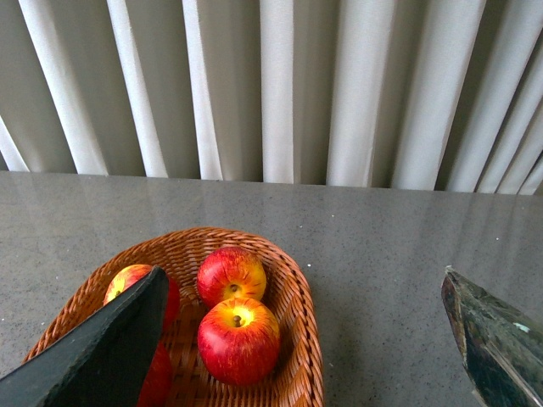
Query: Seen from the camera, which is farther off, the surface at (485, 39) or the surface at (391, 179)?
1: the surface at (485, 39)
2: the surface at (391, 179)
Result: 2
Query: Find the distance between the surface at (519, 225) and the surface at (100, 86).
1: 802 mm
2: 1645 mm
Result: 1
Query: I want to know how far the surface at (48, 164) is from the camera.
1: 759 mm
2: 433 mm
Result: 1
